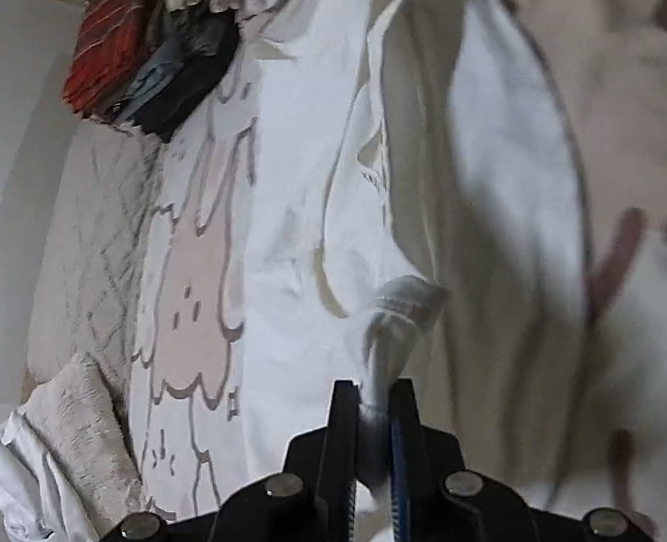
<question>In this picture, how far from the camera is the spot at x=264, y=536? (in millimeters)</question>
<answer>Roughly 65 millimeters.</answer>
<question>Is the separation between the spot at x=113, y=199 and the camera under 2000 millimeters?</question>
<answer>Yep.</answer>
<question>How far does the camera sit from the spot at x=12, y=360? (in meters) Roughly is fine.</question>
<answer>Roughly 1.06 meters.</answer>
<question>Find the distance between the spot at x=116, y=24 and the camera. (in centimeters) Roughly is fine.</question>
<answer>Roughly 60 centimeters.</answer>
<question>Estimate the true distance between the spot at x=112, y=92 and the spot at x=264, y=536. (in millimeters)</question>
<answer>Roughly 746 millimeters.</answer>
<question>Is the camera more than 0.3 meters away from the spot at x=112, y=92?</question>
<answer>Yep.</answer>
